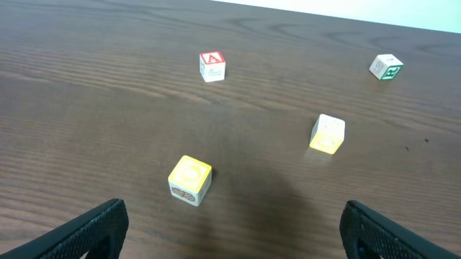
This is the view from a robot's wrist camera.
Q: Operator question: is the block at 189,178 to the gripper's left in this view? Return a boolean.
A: true
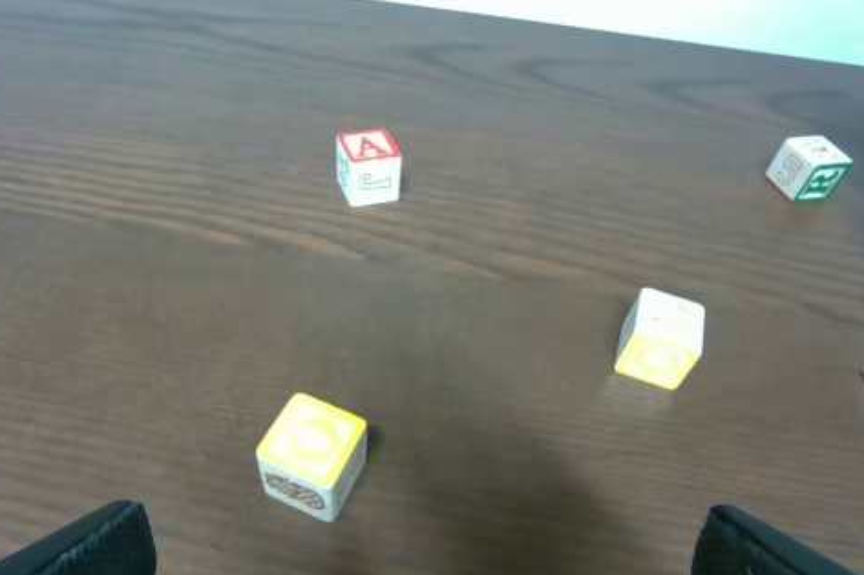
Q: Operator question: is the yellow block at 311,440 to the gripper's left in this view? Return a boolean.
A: true
